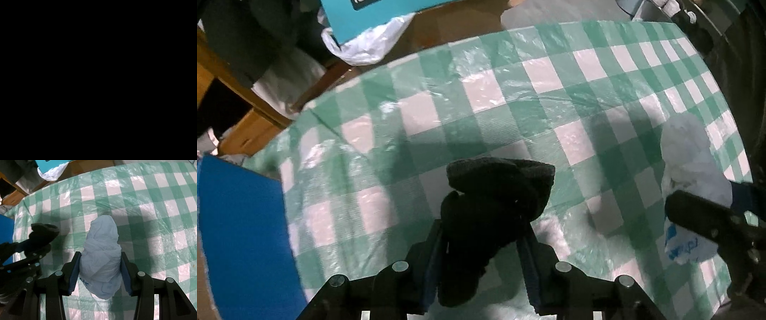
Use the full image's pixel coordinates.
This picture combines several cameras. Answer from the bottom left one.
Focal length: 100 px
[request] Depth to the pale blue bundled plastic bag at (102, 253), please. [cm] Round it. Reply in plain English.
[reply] The camera is separated from the pale blue bundled plastic bag at (102, 253) by 10 centimetres.
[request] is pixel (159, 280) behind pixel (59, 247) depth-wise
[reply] No
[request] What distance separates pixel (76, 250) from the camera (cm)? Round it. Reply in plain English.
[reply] The distance between the lens and pixel (76, 250) is 21 centimetres.
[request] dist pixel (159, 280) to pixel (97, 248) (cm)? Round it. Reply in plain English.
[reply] Taking depth into account, pixel (159, 280) and pixel (97, 248) are 7 centimetres apart.
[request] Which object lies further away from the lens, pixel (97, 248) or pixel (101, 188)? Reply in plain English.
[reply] Out of pixel (97, 248) and pixel (101, 188), the one further from the camera is pixel (101, 188).
